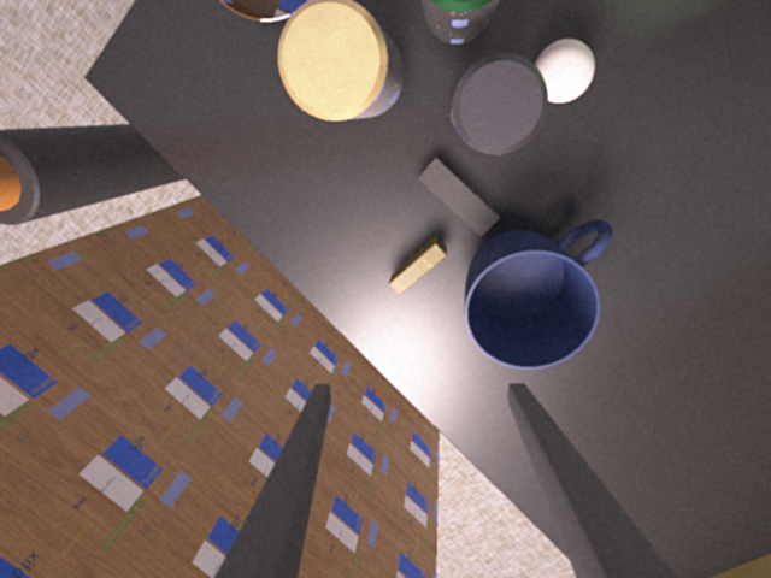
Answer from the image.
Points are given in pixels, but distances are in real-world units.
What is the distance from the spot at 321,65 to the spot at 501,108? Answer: approx. 108 mm
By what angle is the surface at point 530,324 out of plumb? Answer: approx. 7 degrees
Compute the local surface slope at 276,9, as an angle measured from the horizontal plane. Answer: approx. 0 degrees
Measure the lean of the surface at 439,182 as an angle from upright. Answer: approx. 90 degrees
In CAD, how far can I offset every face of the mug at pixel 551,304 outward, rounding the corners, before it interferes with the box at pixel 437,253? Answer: approx. 23 mm
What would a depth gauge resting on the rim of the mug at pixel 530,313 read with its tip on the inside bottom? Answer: approx. 80 mm
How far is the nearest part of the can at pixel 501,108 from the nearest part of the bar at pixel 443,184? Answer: approx. 28 mm
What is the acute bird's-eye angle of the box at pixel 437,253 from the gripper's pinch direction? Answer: approx. 44 degrees
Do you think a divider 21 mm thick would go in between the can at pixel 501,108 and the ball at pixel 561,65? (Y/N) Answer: N
